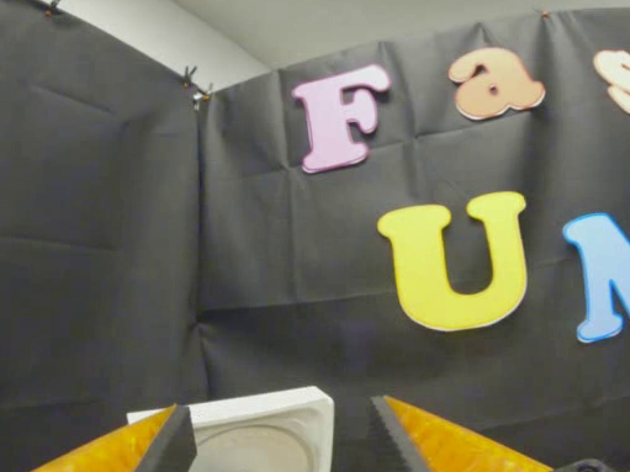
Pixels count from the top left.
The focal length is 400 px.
What's the 3D distance the spot at pixel <217, 146> to the spot at pixel <324, 3>?
A. 394cm B. 179cm
B. 179cm
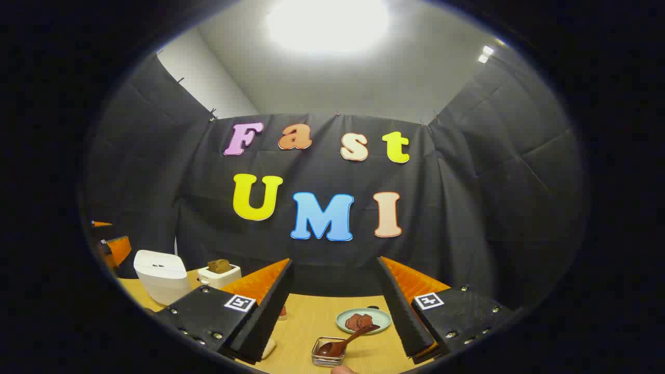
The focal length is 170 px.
What's the 3D distance the spot at pixel <390, 179> to the spot at pixel <362, 138>?
A. 38cm B. 74cm
A. 38cm
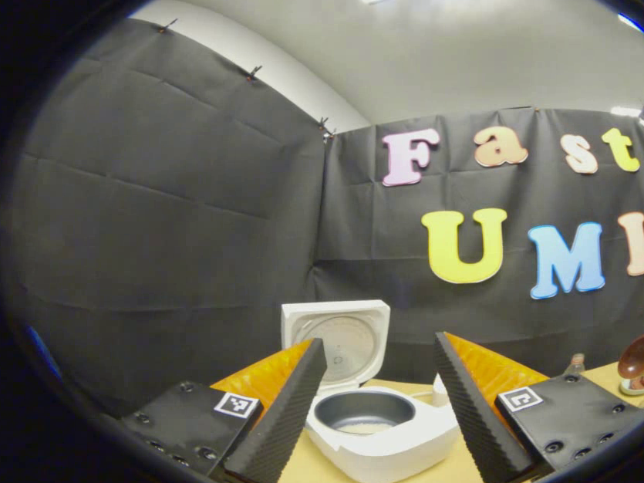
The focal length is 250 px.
What's the 3D distance the spot at pixel <500, 320> to the spot at pixel <455, 117>?
A. 194cm B. 317cm C. 73cm D. 119cm
D. 119cm
